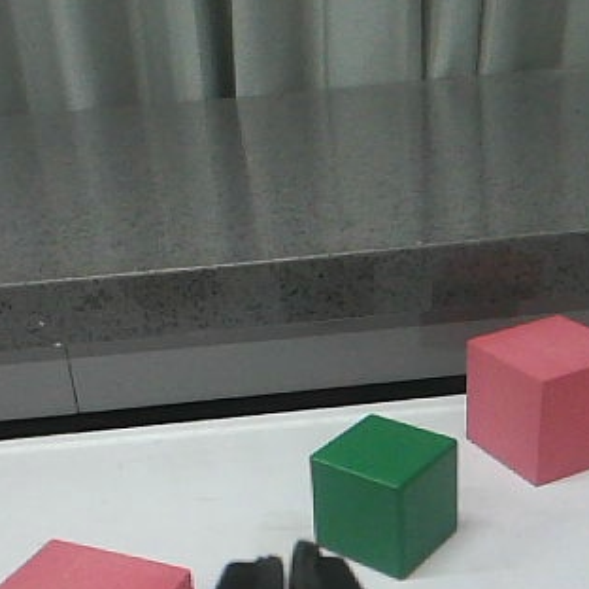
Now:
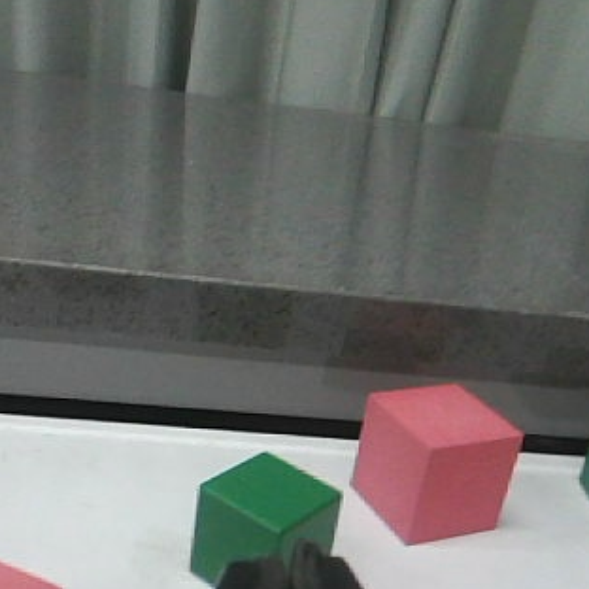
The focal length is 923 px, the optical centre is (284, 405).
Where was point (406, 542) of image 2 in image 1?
[535, 483]
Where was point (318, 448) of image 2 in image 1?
[427, 407]
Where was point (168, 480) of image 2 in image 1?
[280, 462]
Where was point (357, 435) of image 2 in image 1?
[465, 385]
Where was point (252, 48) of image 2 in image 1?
[292, 40]
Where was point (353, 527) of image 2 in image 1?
[476, 476]
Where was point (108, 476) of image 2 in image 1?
[221, 470]
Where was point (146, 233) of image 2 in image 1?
[217, 228]
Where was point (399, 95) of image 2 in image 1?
[449, 54]
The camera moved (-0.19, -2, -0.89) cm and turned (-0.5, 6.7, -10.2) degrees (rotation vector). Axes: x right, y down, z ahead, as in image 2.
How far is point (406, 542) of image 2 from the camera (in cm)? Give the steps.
Same point in image 1: (535, 483)
Lens distortion: small
Corrected for the turn = (535, 483) rotated by (0.5, -6.7, 10.2) degrees = (406, 506)
Shift in y = 506 - 542 = -36 px
Pixels from centre = 506 - 405 = 101 px
Depth = (focal length × move down - pixels from centre × move ahead) / shift = (923 × (-2) - 101 × (-0.89)) / (-36) = (-1846 - (-89.89)) / (-36) = -1756.11 / (-36) = 48.8 cm
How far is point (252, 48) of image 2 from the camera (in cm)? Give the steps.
Same point in image 1: (292, 40)
Lens distortion: small
Corrected for the turn = (292, 40) rotated by (0.5, -6.7, 10.2) degrees = (250, 28)
Shift in y = 28 - 48 = -20 px
Pixels from centre = 28 - 405 = -377 px
Depth = (focal length × move down - pixels from centre × move ahead) / shift = (923 × (-2) - (-377) × (-0.89)) / (-20) = (-1846 - 335.53) / (-20) = -2181.53 / (-20) = 109.1 cm
